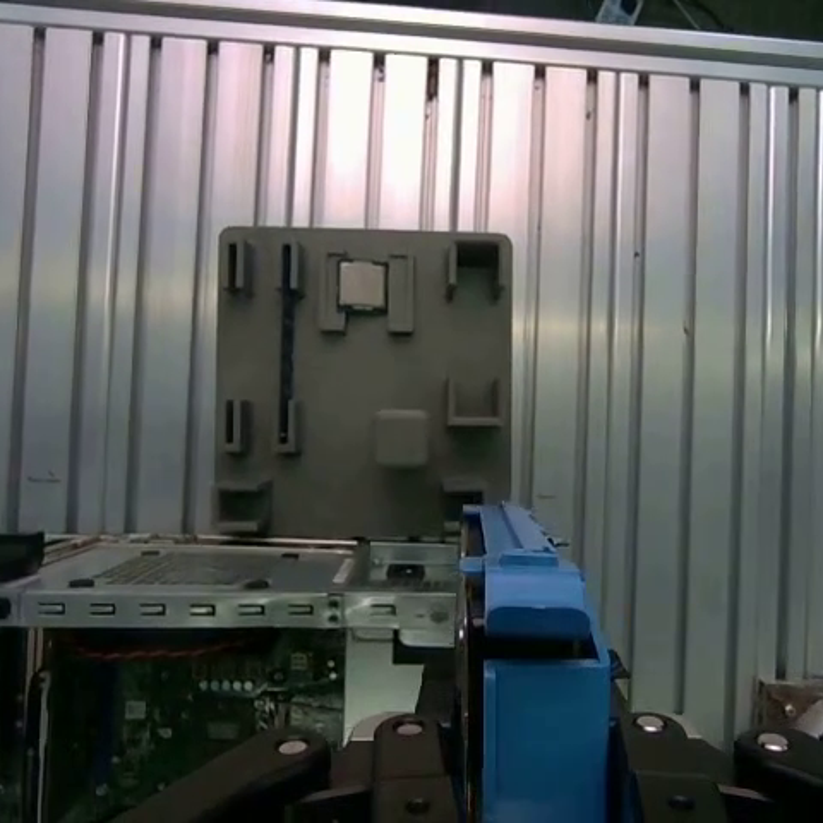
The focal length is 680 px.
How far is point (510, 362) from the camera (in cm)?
49.3
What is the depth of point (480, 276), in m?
0.49
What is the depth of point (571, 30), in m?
0.51
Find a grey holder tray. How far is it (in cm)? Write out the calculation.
Location: (364, 342)
Endpoints: (361, 534), (367, 231)
Size in the image = sqrt((367 - 361)^2 + (534 - 231)^2) = 303 px
True size: about 21.6 cm
Depth = focal length * true size / size in the image = 680 * 21.6 / 303 = 48.5 cm
